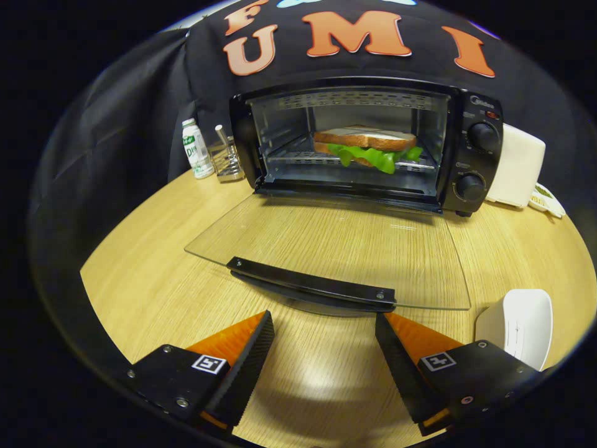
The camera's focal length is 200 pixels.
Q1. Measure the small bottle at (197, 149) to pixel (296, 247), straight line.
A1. 14.9 in

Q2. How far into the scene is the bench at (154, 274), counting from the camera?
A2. 9.6 in

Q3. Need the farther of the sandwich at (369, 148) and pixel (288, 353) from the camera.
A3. The sandwich at (369, 148)

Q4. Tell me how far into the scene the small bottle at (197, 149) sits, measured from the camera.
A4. 16.0 in

